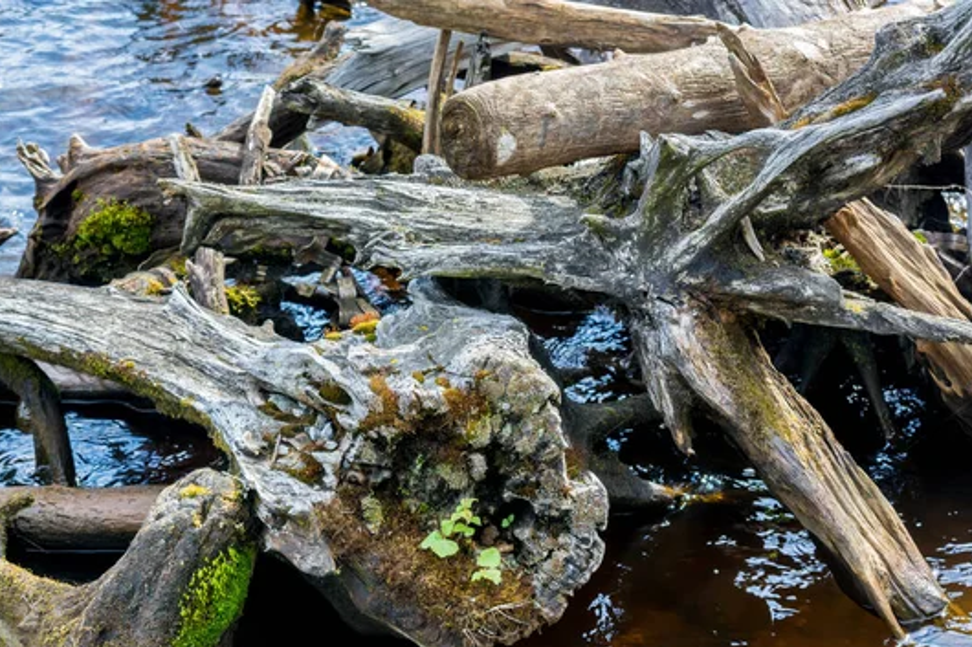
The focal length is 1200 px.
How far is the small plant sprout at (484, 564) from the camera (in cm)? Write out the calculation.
Edges: (494, 547), (494, 584)
True span ≈ 14.0 cm
Span in the image = 584 − 547 = 37 px
Distance from the camera = focal length × true span / span in the image = 1200 × 14.0 / 37 = 454.1 cm
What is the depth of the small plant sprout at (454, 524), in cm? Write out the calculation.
Edges: (425, 550), (475, 499)
True span ≈ 27.8 cm
Span in the image = √((475 − 425)² + (550 − 499)²) = 71 px
Distance from the camera = focal length × true span / span in the image = 1200 × 27.8 / 71 = 469.9 cm
